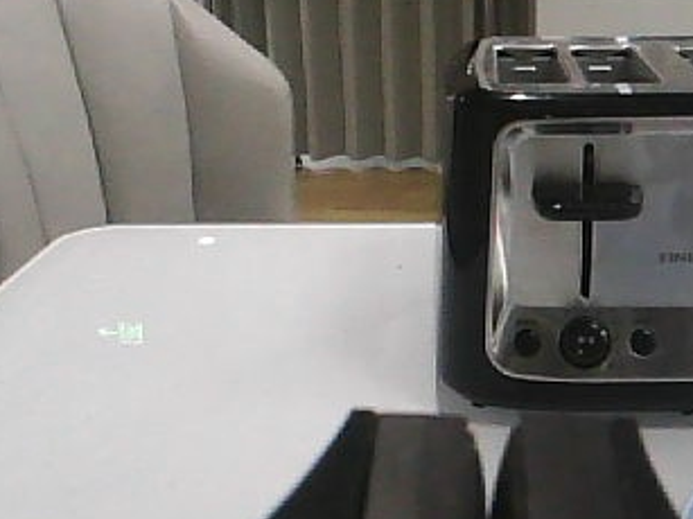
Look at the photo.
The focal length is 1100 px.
Is it more than 0.6 m from the camera to the surface at column 16, row 44? Write 1 for yes and 0 for no.
1
farther from camera: the surface at column 226, row 423 than the surface at column 82, row 89? Write 1 for yes and 0 for no.
0
Give the depth of the surface at column 3, row 132 relative to the camera. Round it.
1.5 m
distance camera the surface at column 132, row 197
Round it.
1.6 m
Given the surface at column 118, row 490 and the surface at column 183, row 283, return the one farther from the camera.
The surface at column 183, row 283
Straight-line distance, the surface at column 3, row 132 to the surface at column 183, row 283? Round it.
0.7 m
